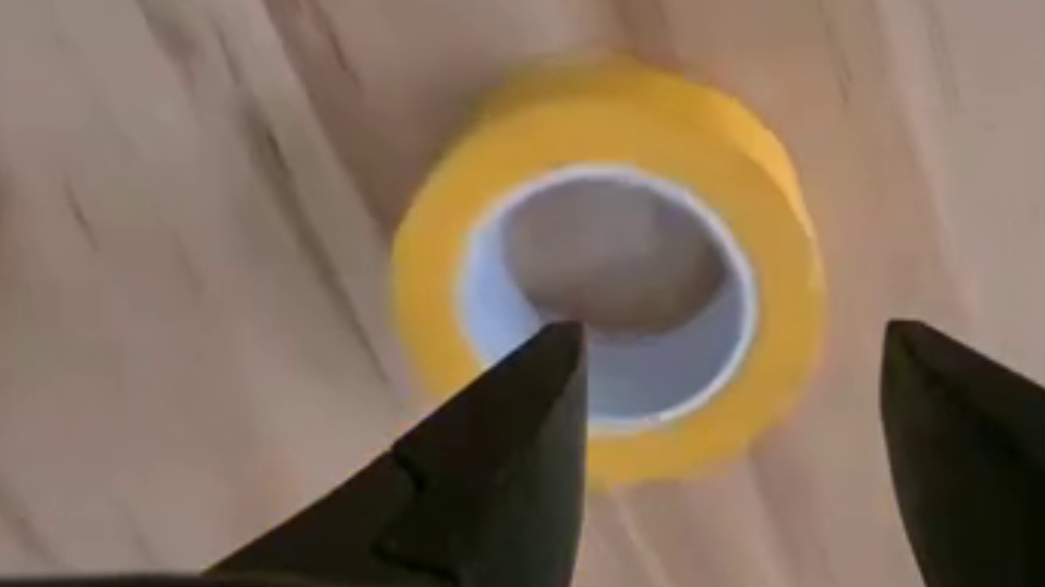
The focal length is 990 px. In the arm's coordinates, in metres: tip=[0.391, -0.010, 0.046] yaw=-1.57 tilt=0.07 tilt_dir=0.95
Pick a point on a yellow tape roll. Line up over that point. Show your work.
Yellow tape roll: pixel (598, 119)
Spot straight below the gripper: (739, 262)
Offset right in the picture: about -0.019 m
Offset up in the picture: about 0.020 m
Picture right, in the arm's axes = (cos(yaw), sin(yaw)) = (cos(-1.57), sin(-1.57)) = (0.001, -1.000)
Picture up, in the arm's axes = (-sin(yaw), cos(yaw)) = (1.000, 0.001)
Move = offset right * picture right + offset up * picture up = -0.019 * (0.001, -1.000) + 0.020 * (1.000, 0.001) = (0.020, 0.019) m
Target = tip + move = (0.391, -0.010) + (0.020, 0.019) = (0.411, 0.009) m
Length of the move = sqrt(0.020^2 + 0.019^2) = 0.028 m
Lined up before moving (within 0.02 m)? 0.028 >= 0.02, so no
